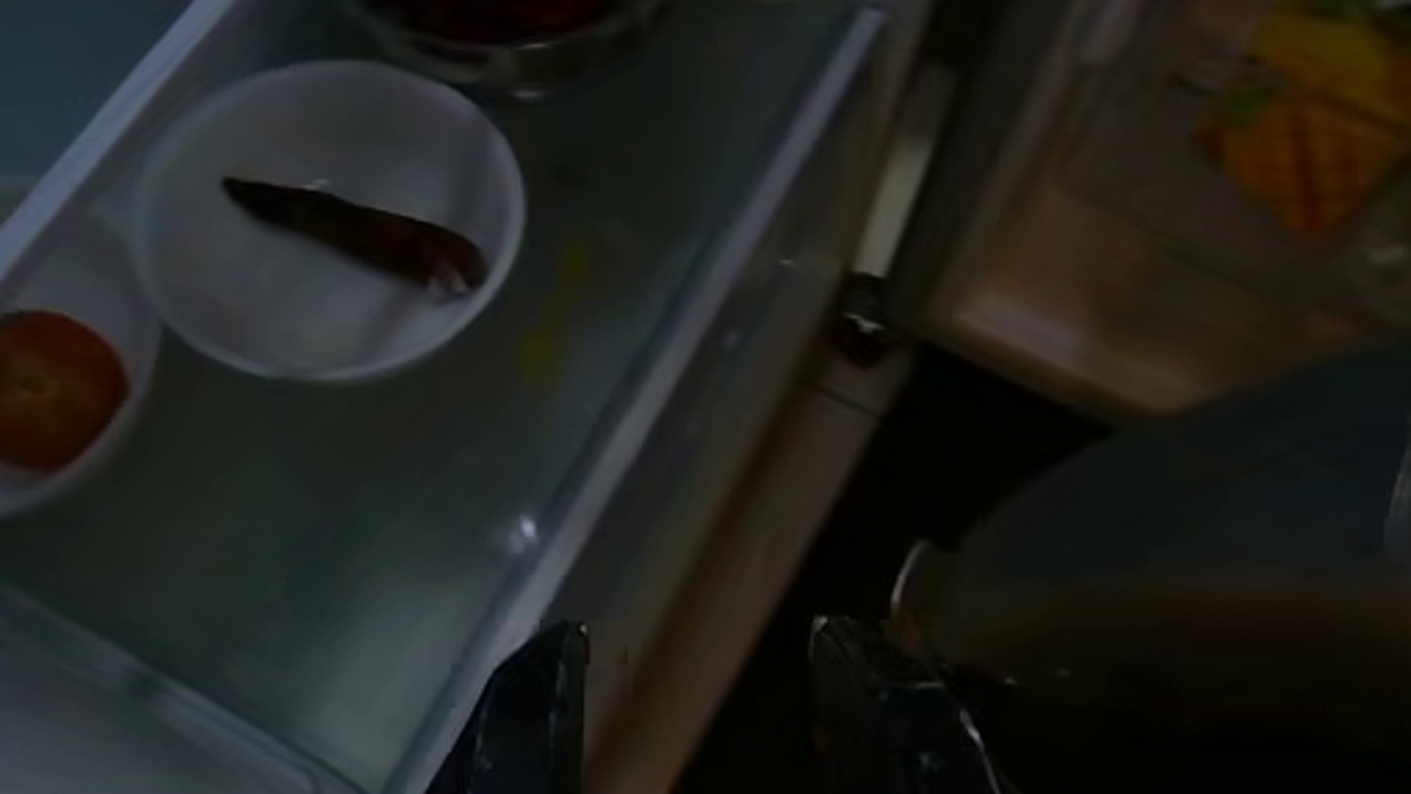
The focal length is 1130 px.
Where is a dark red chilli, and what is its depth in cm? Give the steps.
Location: (327, 219)
Edge pixels: (225, 189), (485, 275)
Size in the image = sqrt((485 - 225)^2 + (275 - 189)^2) = 274 px
Actual size ≈ 10.8 cm
Distance = focal length * actual size / size in the image = 1130 * 10.8 / 274 = 44.5 cm
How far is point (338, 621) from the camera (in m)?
0.41
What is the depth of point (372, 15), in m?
0.45
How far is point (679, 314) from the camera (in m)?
0.45
